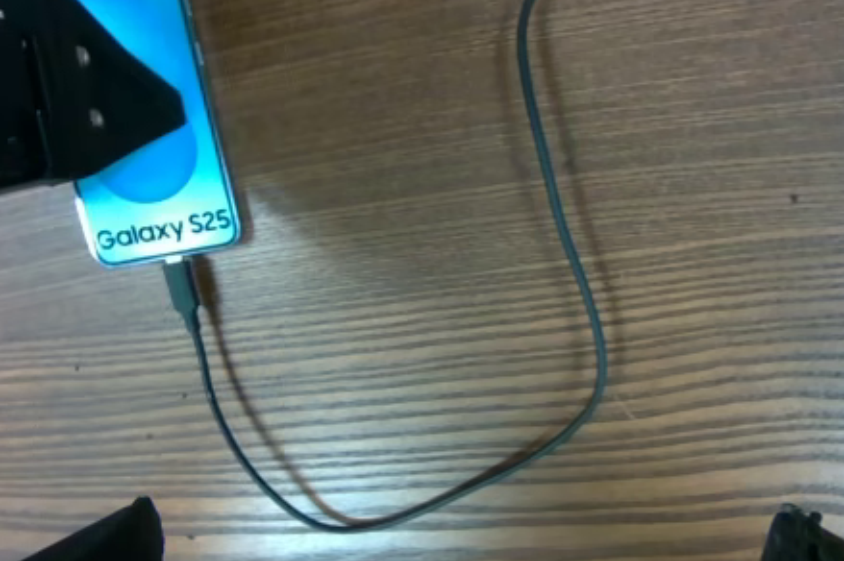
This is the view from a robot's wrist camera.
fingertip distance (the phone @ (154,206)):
25.3 centimetres
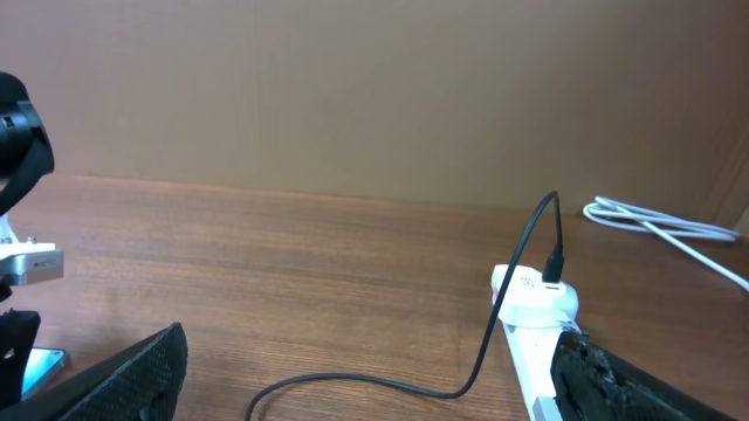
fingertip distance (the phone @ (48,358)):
33.9 centimetres
